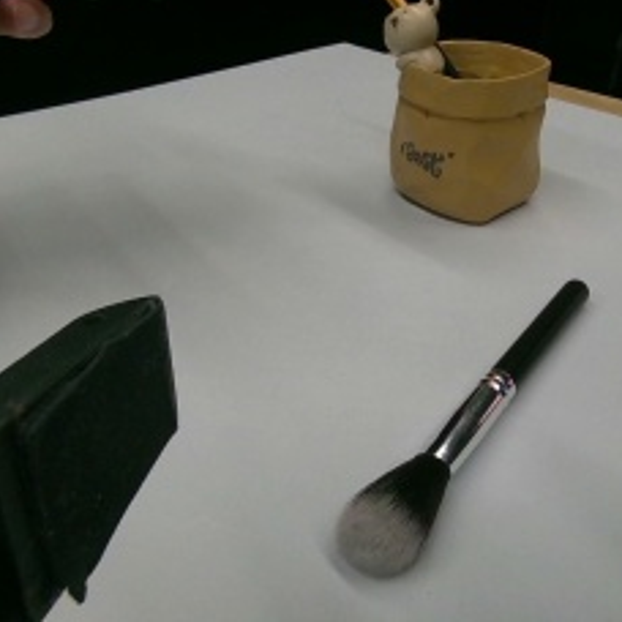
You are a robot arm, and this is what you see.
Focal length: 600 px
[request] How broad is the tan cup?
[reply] about 7.6 centimetres
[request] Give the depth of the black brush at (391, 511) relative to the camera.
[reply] about 15.8 centimetres
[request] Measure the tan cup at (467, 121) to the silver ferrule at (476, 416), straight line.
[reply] about 15.6 centimetres
